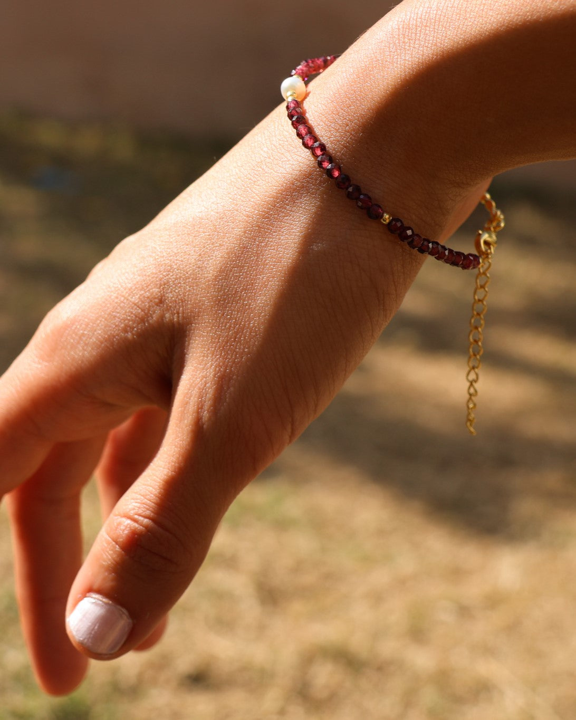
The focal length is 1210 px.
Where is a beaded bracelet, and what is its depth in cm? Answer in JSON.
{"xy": [398, 224], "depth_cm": 23.5}
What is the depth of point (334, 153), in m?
0.234
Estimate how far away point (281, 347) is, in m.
0.235
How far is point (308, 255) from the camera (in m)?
0.233
